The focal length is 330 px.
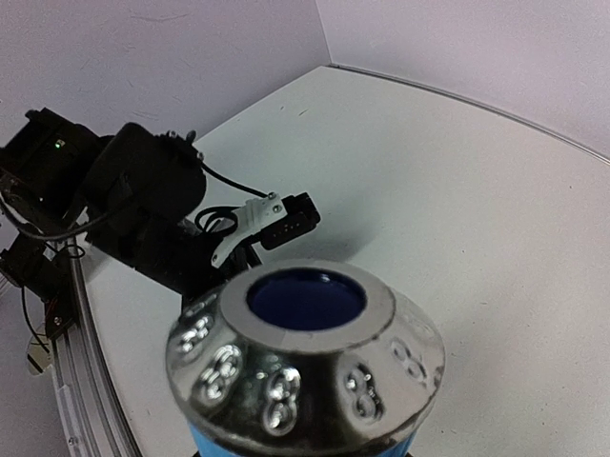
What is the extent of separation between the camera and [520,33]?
0.372 metres

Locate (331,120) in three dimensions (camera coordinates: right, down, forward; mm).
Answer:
(60, -198, 575)

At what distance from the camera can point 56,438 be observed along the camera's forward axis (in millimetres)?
287

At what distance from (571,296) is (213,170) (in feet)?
1.862

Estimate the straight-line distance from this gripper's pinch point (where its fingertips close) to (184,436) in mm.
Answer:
272

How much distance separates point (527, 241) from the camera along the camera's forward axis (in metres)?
0.312

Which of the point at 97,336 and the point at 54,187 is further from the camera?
the point at 97,336

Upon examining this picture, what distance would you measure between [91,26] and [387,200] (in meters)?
0.595

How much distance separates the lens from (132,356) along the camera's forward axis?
358mm

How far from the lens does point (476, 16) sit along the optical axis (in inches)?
16.36

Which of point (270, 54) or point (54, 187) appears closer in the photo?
point (54, 187)

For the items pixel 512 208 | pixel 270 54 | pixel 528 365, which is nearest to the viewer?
pixel 528 365

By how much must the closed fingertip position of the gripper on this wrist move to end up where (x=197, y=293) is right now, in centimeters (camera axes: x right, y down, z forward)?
(-8.7, 0.3, 17.0)

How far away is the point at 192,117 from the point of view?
66.0 centimetres

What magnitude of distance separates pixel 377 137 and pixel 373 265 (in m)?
0.244

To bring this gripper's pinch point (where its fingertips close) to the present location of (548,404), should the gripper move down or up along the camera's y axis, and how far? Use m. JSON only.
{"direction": "down", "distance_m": 0.103}

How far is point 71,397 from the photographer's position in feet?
1.058

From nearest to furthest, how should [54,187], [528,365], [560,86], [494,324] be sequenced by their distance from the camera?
[54,187] < [528,365] < [494,324] < [560,86]

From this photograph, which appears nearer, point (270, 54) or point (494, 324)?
point (494, 324)

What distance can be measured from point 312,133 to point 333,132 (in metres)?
0.039

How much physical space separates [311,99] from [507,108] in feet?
1.291

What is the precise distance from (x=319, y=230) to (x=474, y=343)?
22.6 centimetres

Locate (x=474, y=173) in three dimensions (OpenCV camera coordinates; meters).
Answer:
(0.239, -0.076, 0.400)

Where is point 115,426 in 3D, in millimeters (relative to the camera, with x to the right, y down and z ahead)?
(-210, 227, 291)

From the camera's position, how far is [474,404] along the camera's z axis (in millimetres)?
230

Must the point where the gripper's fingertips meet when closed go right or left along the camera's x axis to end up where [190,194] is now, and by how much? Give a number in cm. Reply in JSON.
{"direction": "left", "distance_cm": 7.0}

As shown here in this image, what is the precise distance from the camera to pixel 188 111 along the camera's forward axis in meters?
0.648
